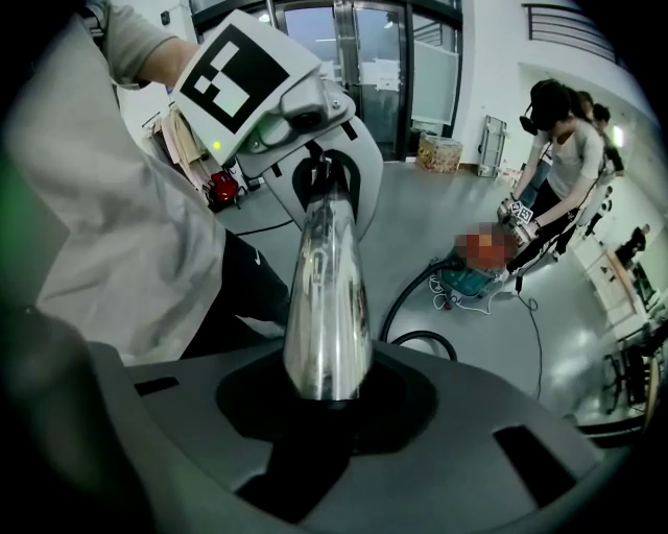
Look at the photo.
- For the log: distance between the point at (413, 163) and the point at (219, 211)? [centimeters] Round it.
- 320 centimeters
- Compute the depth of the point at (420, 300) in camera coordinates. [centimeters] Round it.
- 92 centimeters
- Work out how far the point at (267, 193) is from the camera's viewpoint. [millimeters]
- 2013 millimeters
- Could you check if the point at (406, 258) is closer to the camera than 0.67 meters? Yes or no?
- No
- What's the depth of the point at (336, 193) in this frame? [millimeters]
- 126 millimeters
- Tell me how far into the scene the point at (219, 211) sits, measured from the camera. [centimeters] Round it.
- 193 centimeters
